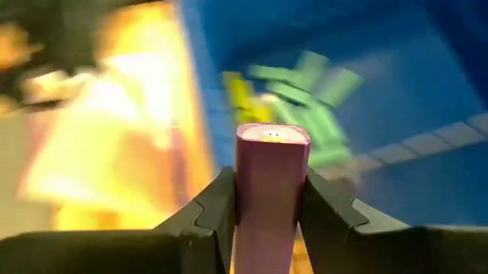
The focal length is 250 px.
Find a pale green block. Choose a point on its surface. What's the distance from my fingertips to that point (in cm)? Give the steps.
Where the fingertips would meet: at (267, 180), depth ≈ 10.9 cm
Pale green block: at (346, 81), depth ≈ 43.7 cm
Forward = object depth − fingertip depth = 43.7 − 10.9 = 32.8 cm
Right of the fingertips ≈ 17.3 cm
Down from the fingertips ≈ -12.0 cm
Straight-line distance = √(forward² + right² + down²) = √(32.8² + 17.3² + (-12.0)²) = 39.0 cm
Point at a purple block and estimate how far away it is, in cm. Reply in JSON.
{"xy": [273, 144], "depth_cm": 8.3}
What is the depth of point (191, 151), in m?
0.45
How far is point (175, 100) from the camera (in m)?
0.47
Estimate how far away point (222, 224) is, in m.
0.06
